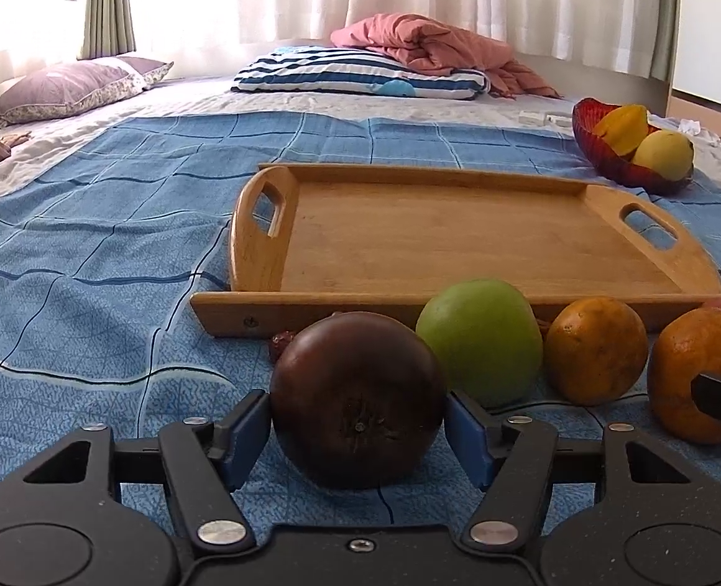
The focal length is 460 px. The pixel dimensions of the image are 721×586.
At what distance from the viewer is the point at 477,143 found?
657 millimetres

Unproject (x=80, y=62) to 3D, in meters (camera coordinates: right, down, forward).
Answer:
(-0.920, -0.752, 1.181)

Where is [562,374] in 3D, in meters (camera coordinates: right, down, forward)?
(0.091, 0.037, 0.194)

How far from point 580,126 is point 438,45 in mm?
680

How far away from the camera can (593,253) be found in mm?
342

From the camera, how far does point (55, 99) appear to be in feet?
3.276

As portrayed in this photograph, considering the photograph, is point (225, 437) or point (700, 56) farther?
point (700, 56)

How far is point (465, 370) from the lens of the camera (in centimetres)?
18.9

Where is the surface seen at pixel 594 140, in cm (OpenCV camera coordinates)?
(32.9, -21.3, 56.9)

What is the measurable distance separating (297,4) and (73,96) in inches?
35.59

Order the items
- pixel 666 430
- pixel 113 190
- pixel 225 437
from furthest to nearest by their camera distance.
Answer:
1. pixel 113 190
2. pixel 666 430
3. pixel 225 437

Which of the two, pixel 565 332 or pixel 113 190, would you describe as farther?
pixel 113 190

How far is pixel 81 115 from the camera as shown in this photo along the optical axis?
1040 mm

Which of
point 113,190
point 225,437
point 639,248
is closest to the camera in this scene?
point 225,437

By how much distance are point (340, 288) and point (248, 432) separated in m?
0.171

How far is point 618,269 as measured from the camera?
32.0 cm

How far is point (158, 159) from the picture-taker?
514 millimetres

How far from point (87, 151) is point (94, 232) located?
28.0cm

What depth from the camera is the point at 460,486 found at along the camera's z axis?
16.2cm

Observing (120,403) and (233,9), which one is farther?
(233,9)

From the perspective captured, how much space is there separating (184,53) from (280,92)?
0.735 m

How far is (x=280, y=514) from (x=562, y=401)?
0.451ft

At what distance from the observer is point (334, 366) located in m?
0.135
